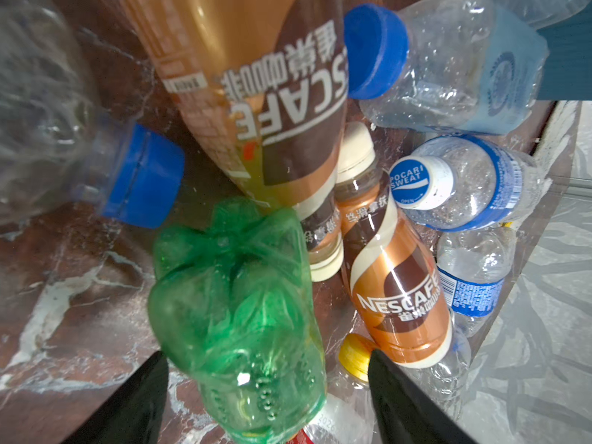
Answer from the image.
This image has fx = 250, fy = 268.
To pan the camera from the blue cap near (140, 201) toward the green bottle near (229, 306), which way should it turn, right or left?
right
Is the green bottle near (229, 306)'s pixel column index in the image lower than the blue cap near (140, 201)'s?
no
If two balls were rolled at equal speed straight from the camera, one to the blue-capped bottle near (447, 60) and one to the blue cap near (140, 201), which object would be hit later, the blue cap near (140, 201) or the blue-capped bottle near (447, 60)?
the blue-capped bottle
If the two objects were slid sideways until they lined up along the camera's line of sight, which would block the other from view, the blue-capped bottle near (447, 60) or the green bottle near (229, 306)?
the green bottle
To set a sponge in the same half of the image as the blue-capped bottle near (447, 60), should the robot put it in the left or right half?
right
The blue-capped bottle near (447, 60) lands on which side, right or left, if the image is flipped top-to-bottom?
right
